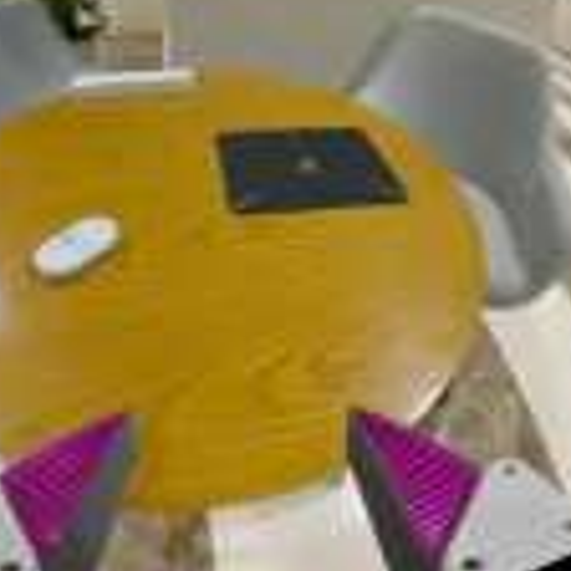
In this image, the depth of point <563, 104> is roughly 134.9 inches.
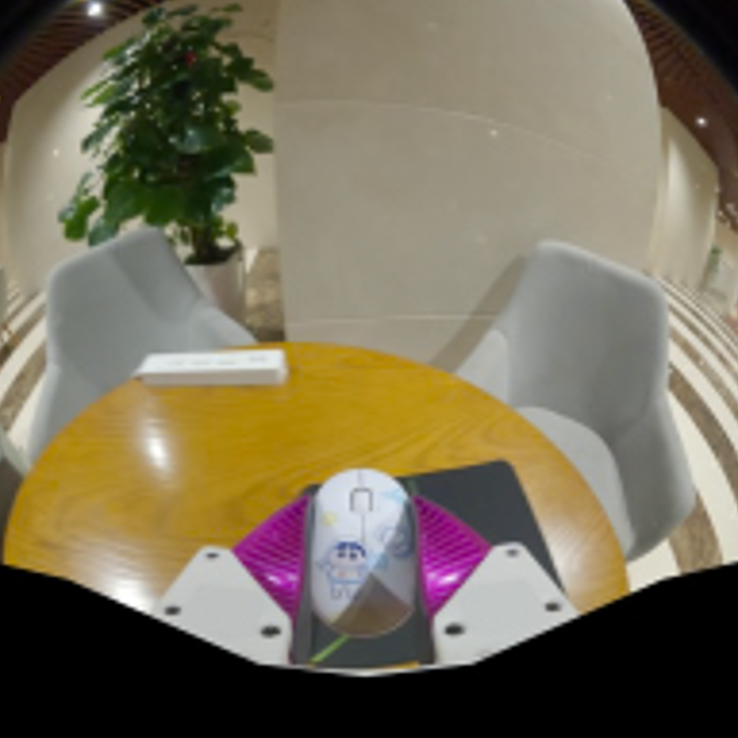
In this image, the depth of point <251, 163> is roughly 38.0 inches.
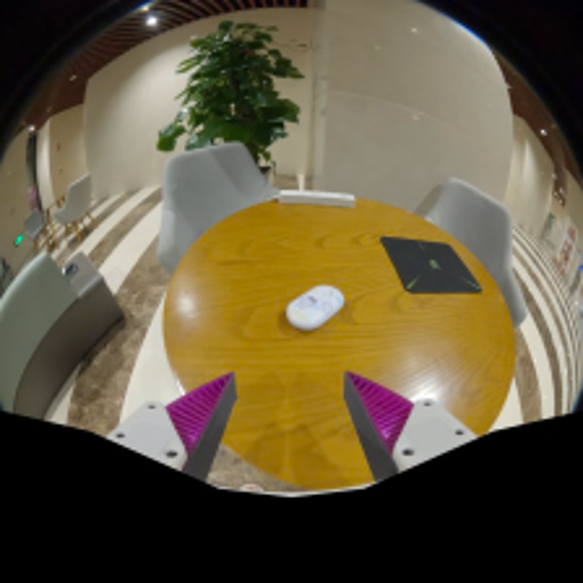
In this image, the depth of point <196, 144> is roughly 42.7 inches.
